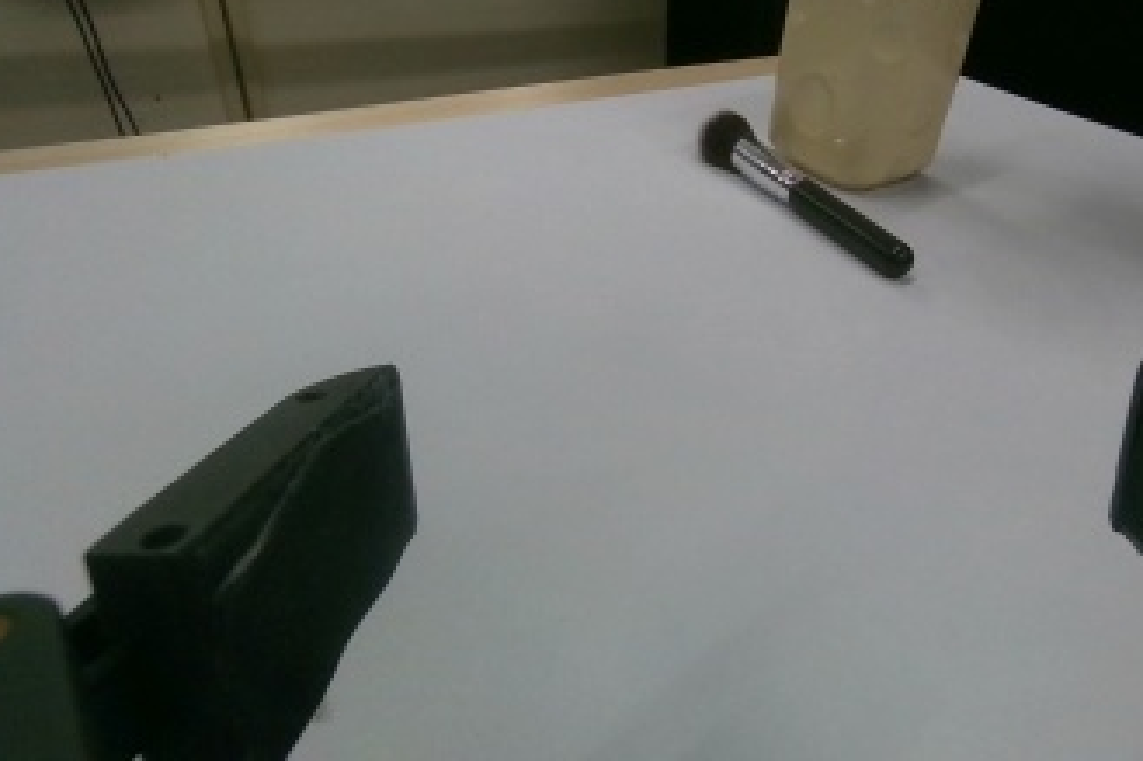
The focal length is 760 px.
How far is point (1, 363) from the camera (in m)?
0.238
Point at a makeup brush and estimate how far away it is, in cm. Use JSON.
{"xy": [731, 147], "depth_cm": 42.0}
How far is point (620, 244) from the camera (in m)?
0.345
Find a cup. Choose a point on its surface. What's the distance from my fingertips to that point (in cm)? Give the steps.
Where the fingertips would meet: pixel (752, 395), depth ≈ 11.4 cm
Cup: pixel (880, 26), depth ≈ 37.1 cm
Forward = object depth − fingertip depth = 37.1 − 11.4 = 25.7 cm
Right of the fingertips ≈ 8.5 cm
Down from the fingertips ≈ -16.5 cm
Distance = √(forward² + right² + down²) = √(25.7² + 8.5² + (-16.5)²) = 31.7 cm
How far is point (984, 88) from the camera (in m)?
0.643
